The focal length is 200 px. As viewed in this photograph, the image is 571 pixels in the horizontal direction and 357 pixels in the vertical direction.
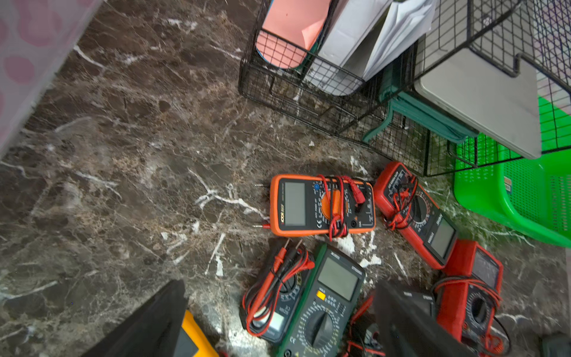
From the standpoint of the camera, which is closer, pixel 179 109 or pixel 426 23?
pixel 426 23

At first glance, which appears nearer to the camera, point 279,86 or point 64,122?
point 64,122

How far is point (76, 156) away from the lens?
0.254 m

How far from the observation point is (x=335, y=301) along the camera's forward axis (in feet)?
0.954

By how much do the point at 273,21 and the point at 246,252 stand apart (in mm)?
378

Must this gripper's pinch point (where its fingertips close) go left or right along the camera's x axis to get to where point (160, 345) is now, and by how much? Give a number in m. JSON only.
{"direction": "left", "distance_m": 0.046}

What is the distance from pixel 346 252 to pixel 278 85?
0.967 feet

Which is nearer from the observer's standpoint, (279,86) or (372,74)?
(372,74)

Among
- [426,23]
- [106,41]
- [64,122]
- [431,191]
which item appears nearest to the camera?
[426,23]

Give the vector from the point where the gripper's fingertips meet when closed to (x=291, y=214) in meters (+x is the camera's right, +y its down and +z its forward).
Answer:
(0.018, -0.002, 0.183)

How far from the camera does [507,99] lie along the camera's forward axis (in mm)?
256

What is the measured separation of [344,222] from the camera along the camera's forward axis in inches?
11.29

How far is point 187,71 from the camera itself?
1.023ft

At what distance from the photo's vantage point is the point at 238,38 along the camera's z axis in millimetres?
347

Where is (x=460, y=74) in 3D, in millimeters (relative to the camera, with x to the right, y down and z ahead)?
(214, -114, 234)

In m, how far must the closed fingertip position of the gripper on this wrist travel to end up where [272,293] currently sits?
0.179

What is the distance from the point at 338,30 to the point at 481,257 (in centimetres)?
43.6

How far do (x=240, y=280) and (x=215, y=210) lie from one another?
0.100 metres

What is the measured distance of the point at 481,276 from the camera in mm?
349

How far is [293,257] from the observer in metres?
0.263

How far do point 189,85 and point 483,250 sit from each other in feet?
1.879

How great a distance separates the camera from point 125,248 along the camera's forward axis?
0.252 meters

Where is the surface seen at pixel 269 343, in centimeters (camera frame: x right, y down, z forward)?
(-1.3, 21.7, 28.1)

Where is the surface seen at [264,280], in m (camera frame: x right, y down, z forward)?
(-0.018, 0.123, 0.255)

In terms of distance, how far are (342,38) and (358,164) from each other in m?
0.195

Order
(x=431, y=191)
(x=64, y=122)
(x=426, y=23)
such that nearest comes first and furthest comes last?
(x=426, y=23), (x=64, y=122), (x=431, y=191)

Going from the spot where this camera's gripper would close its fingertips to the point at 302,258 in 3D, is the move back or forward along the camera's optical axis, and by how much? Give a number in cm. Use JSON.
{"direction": "forward", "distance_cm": 16.8}
